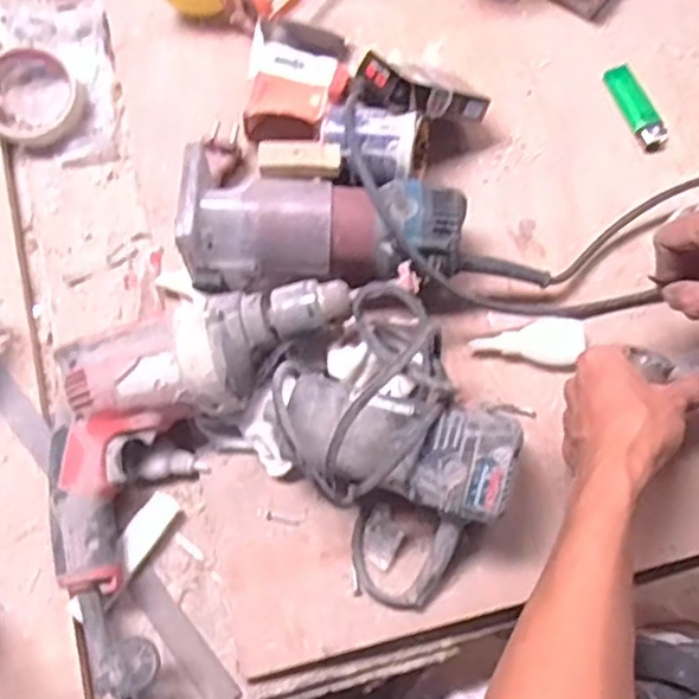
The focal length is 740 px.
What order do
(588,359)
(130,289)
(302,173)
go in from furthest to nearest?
1. (130,289)
2. (302,173)
3. (588,359)

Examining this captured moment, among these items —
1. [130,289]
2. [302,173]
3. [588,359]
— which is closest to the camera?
[588,359]

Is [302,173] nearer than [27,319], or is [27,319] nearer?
[302,173]

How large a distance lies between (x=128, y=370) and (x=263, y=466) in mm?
124

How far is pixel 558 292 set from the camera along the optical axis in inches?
23.46

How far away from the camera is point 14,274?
63.1 centimetres

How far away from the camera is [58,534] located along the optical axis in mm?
533

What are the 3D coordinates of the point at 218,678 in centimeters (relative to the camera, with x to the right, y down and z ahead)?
(-9.5, 23.9, 53.9)

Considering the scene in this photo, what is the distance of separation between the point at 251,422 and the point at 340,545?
4.44 inches

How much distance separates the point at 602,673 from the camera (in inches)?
13.54

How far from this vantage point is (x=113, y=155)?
2.155 ft

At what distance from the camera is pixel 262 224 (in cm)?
53.6

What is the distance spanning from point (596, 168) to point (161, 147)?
1.236ft

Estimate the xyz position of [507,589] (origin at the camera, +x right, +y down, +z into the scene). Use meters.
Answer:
(0.114, 0.173, 0.534)

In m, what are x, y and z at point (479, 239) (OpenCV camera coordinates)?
(0.107, -0.090, 0.612)

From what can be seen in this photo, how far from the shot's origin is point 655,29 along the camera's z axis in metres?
0.662

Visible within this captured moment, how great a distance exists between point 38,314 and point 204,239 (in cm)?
18.6

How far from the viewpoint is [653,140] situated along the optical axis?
62.9 cm

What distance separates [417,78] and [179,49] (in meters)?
0.234

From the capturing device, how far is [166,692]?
53.5 cm

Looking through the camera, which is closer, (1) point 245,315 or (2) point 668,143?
(1) point 245,315

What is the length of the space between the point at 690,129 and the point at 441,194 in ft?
0.813

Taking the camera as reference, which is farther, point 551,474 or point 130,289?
point 130,289
